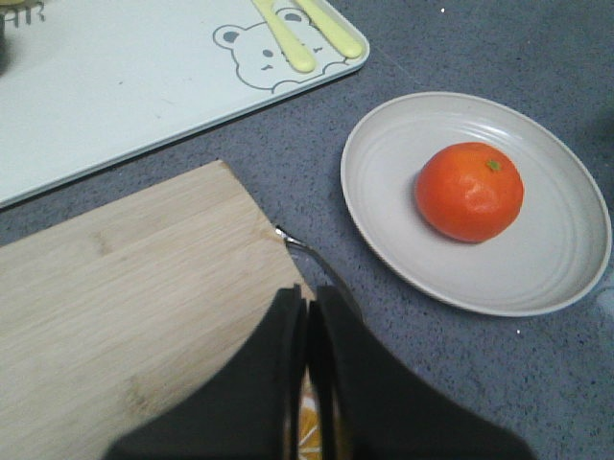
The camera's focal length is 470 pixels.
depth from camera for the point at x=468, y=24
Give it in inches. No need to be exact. Somewhere near 20 in.
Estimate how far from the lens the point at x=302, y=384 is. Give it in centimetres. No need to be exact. It's about 11 cm away.
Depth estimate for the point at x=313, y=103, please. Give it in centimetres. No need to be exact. Around 41 cm.
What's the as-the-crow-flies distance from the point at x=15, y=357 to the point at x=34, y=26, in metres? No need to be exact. approx 0.29 m
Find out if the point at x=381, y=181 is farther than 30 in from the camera No.
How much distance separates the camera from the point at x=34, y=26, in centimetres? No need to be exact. I'd say 41 cm.
